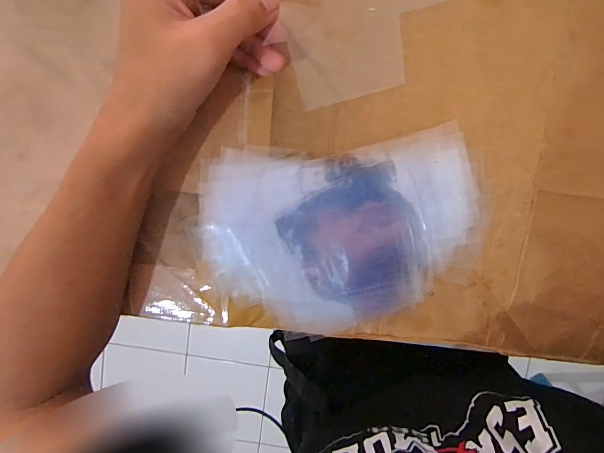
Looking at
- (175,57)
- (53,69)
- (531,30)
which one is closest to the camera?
(175,57)

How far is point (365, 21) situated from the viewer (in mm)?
249

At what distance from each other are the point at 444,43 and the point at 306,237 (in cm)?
17.8

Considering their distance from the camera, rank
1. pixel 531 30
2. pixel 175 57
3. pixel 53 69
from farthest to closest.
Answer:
pixel 53 69, pixel 531 30, pixel 175 57

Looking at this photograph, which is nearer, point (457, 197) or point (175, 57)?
point (175, 57)

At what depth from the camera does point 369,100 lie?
0.258m

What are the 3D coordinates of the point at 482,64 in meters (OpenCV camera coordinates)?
(0.135, -0.121, 0.242)

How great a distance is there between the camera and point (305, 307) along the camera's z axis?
0.282 m

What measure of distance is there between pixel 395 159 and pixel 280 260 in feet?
0.391

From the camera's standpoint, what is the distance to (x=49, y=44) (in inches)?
11.34

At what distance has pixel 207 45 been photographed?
19.2 cm

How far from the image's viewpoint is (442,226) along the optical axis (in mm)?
257

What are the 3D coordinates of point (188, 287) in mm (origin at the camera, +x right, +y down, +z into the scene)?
(-93, 51, 298)

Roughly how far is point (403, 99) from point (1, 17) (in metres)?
0.316

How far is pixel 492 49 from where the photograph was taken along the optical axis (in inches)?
9.44

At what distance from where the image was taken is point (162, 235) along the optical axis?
292 millimetres

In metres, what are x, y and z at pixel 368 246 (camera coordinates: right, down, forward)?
(0.053, 0.016, 0.265)

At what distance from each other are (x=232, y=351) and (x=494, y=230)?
49.1 cm

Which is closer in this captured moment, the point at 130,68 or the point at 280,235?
the point at 130,68

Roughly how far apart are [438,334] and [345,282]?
0.316ft

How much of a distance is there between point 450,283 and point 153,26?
0.885 feet

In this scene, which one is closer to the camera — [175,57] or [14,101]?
[175,57]

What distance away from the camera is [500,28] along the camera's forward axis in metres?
0.237
